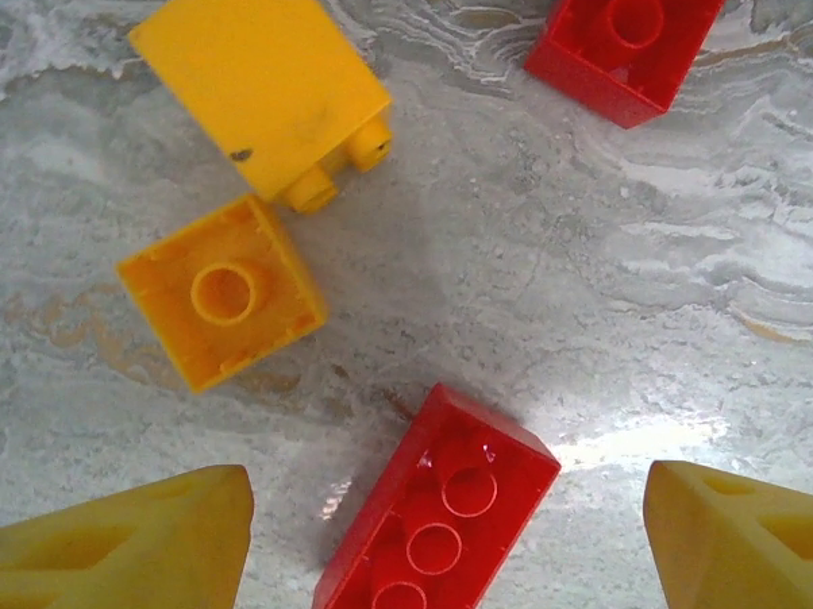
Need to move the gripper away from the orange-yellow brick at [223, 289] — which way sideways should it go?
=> Right
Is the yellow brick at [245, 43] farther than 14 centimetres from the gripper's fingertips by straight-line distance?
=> No
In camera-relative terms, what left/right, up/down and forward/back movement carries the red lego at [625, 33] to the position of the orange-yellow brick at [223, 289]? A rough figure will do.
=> Left: 9 centimetres, down: 6 centimetres, back: 1 centimetre
